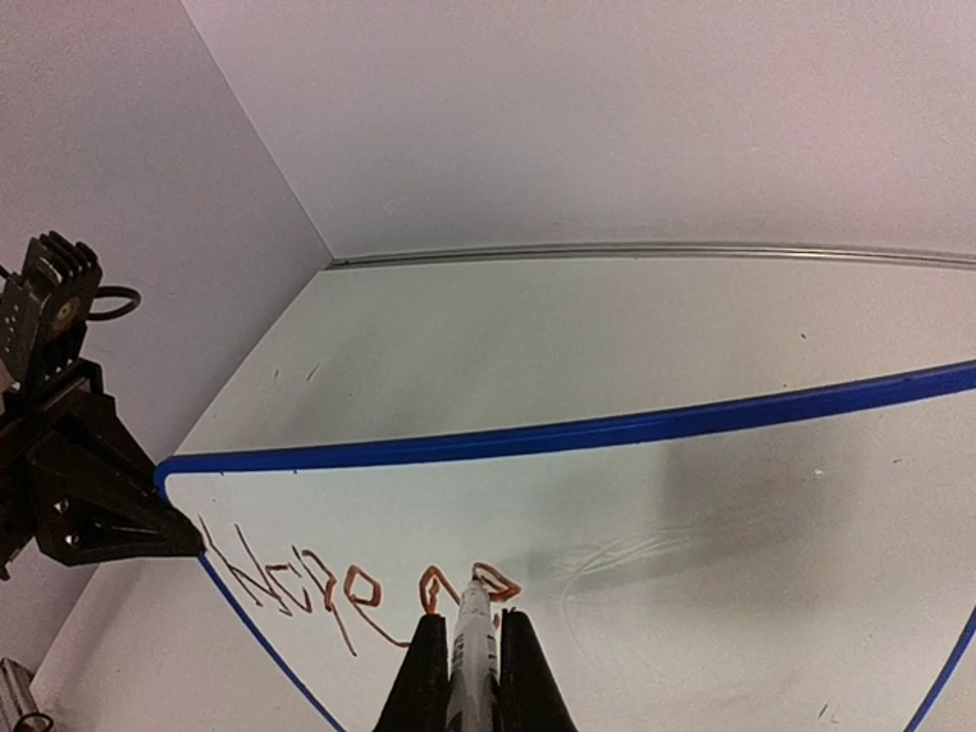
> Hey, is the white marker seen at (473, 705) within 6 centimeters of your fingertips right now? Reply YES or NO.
YES
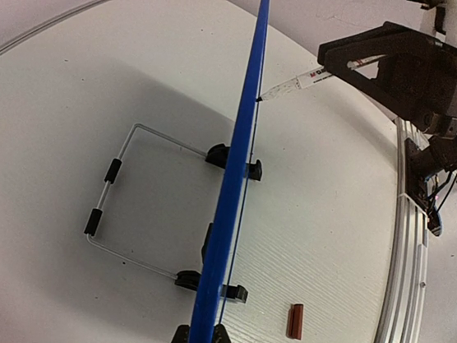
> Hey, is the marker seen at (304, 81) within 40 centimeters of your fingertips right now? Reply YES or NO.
YES
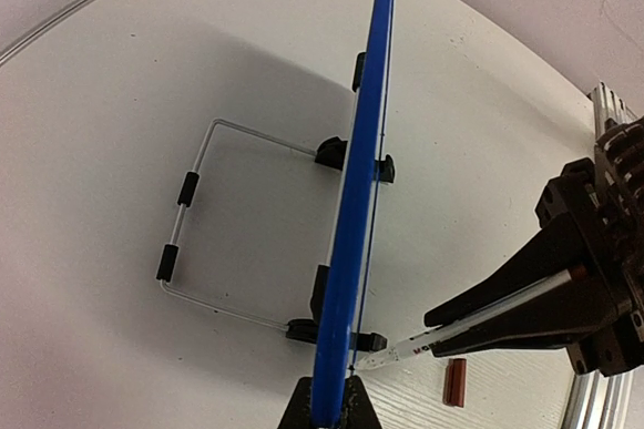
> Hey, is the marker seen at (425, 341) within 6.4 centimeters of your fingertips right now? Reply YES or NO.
NO
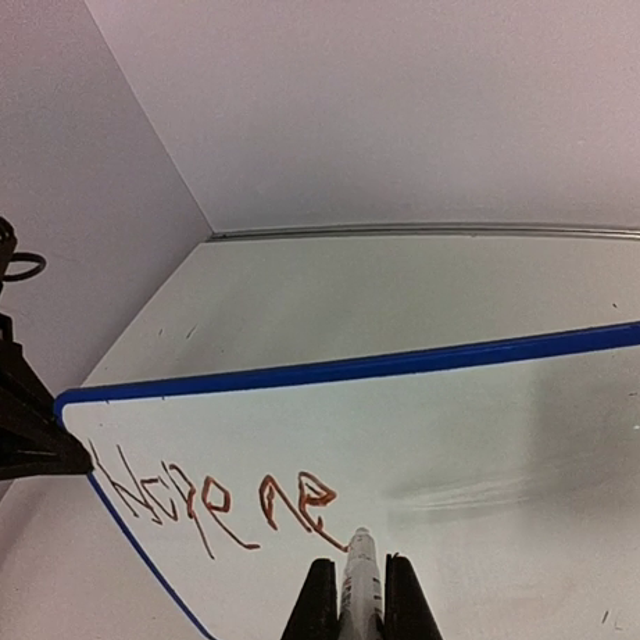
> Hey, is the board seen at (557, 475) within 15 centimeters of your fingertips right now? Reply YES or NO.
YES
